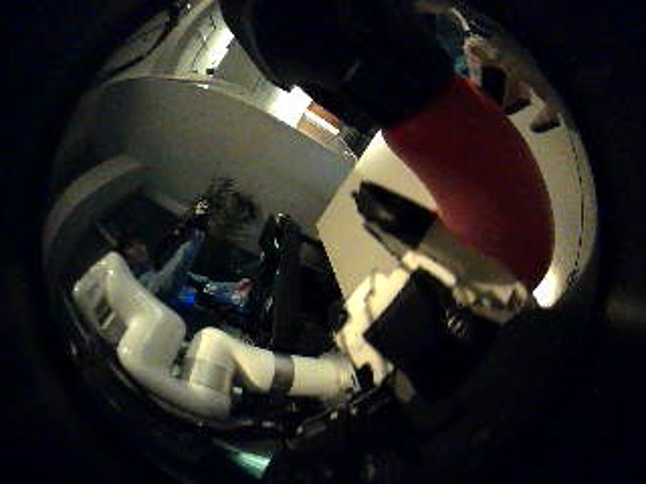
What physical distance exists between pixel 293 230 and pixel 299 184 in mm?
1018

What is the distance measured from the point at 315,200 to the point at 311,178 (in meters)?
0.30

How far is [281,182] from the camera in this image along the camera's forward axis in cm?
177.0

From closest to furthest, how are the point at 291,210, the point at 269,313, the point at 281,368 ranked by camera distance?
the point at 281,368, the point at 269,313, the point at 291,210

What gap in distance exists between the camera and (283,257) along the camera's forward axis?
0.67 metres

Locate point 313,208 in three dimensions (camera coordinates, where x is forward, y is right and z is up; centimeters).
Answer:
(201.8, -9.9, 39.8)

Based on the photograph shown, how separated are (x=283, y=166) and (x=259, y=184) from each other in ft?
1.27

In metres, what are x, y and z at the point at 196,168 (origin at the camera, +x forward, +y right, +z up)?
(1.523, -1.613, 0.913)

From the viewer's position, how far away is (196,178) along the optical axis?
160.3cm

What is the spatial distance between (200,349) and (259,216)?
2.05 meters

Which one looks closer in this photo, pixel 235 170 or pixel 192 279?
pixel 192 279

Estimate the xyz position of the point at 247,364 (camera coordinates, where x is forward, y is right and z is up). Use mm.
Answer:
(210, -135, -228)

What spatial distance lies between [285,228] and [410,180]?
74.5cm

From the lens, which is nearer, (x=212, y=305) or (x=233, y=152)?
(x=212, y=305)

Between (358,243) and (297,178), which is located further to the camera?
(297,178)

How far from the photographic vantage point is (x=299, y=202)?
6.407 feet

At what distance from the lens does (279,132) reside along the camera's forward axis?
1.40 metres

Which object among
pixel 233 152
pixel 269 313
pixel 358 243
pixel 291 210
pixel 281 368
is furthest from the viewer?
pixel 291 210

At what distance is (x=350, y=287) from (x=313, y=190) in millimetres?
1667

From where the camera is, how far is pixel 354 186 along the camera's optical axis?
0.64m

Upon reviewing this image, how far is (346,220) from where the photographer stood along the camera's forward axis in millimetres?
556

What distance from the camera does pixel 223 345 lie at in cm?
20.8

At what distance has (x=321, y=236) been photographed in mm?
690
